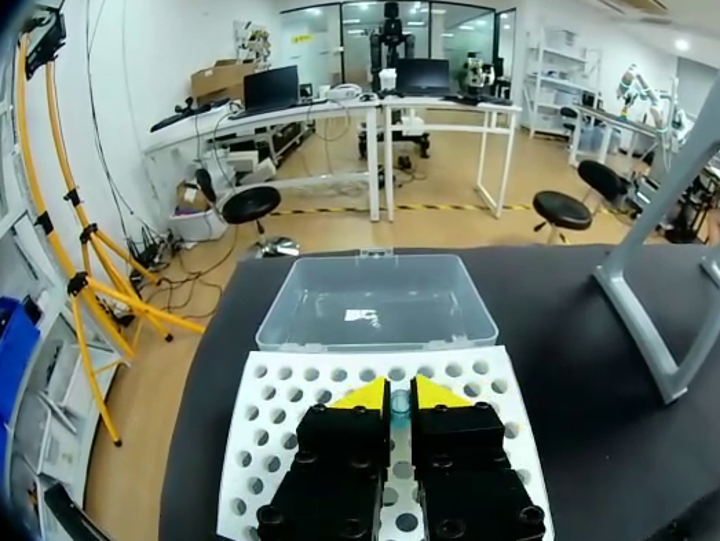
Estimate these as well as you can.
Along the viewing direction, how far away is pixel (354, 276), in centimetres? 23.4cm
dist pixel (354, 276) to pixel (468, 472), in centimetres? 18.3cm
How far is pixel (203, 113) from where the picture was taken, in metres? 1.338m
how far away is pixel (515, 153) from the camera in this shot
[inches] 108.7in
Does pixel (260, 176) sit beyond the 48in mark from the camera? Yes
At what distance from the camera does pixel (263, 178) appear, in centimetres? 243.4cm
